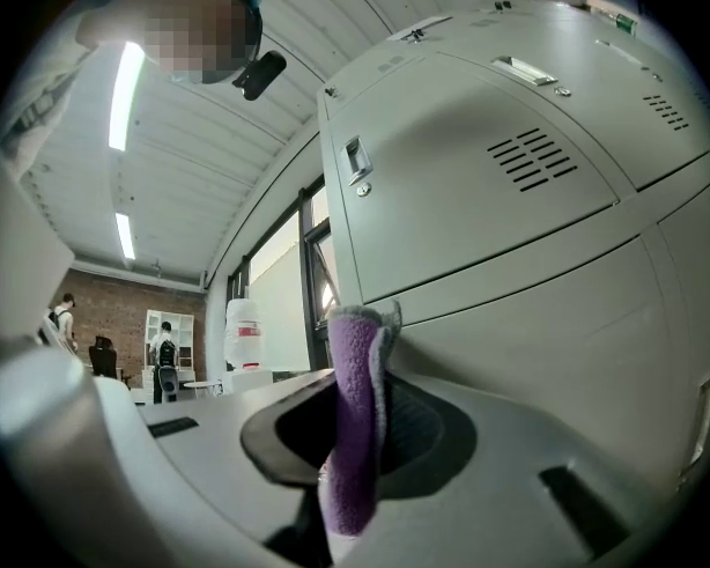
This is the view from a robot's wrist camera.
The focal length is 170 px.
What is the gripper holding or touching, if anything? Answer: The gripper appears to be holding a folded purple and grey cloth.
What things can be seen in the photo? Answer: In view are metal lockers, a folded cloth, a large water bottle, windows, ceiling lights, a brick wall, white shelves, a black office chair and some people.
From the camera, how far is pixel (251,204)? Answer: 189.1 cm
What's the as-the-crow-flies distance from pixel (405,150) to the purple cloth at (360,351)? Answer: 22.2 cm
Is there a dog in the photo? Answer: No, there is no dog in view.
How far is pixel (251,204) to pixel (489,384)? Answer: 250.4 cm
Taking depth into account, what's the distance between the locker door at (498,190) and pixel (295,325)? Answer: 166.6 cm
